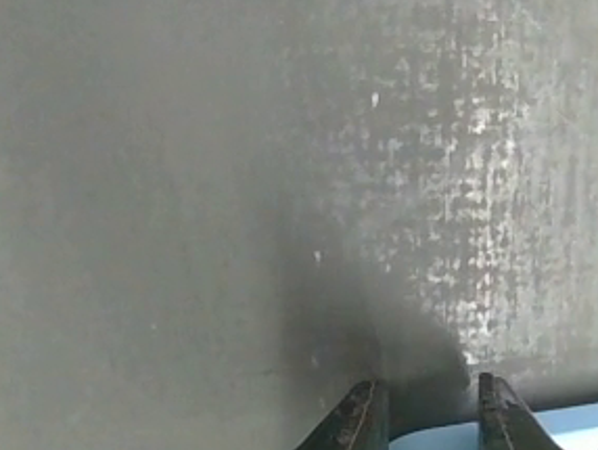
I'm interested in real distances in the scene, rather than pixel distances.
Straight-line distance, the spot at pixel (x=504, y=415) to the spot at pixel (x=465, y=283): 35 millimetres.
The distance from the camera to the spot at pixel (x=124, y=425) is 141 millimetres.
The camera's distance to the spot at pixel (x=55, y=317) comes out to 135 millimetres.
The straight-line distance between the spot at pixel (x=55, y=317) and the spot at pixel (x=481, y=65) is 80 millimetres.
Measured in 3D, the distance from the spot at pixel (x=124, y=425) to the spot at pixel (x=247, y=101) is 58 millimetres.
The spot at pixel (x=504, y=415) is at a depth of 116 millimetres.
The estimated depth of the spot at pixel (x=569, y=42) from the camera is 138 millimetres.
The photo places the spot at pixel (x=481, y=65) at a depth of 137 millimetres.
